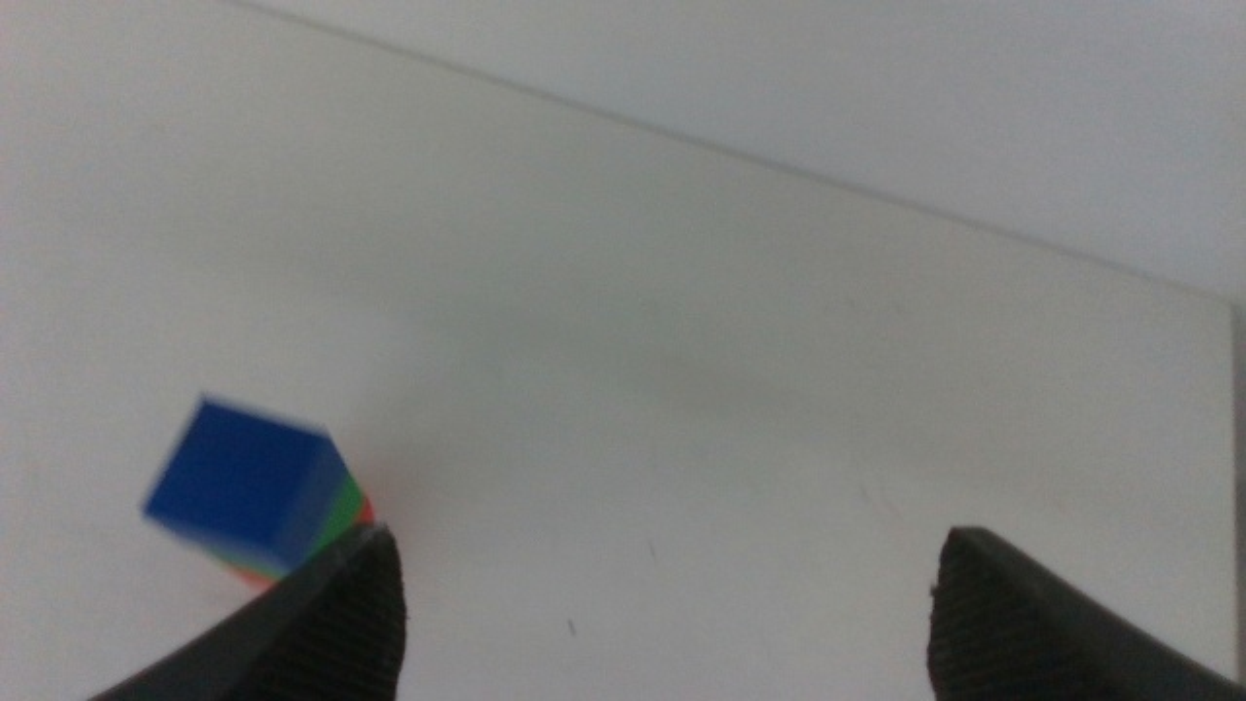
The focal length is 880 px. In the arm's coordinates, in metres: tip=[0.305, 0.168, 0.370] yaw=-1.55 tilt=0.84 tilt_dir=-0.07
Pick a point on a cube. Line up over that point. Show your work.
Cube: pixel (257, 495)
Spot straight below the gripper: below the image
Offset right in the image ≈ -0.120 m
Offset up in the image ≈ 0.073 m
Image right, in the arm's axes = (cos(yaw), sin(yaw)) = (cos(-1.55), sin(-1.55)) = (0.021, -1.000)
Image up, in the arm's axes = (-sin(yaw), cos(yaw)) = (1.000, 0.021)
Move = offset right × image right + offset up × image up = -0.120 × (0.021, -1.000) + 0.073 × (1.000, 0.021) = (0.070, 0.122) m
Target = tip + move = (0.305, 0.168) + (0.070, 0.122) = (0.375, 0.290) m
Distance to move = √(0.070² + 0.122²) = 0.141 m
Already lined up (within 0.02 m)? 0.141 ≥ 0.02, so no
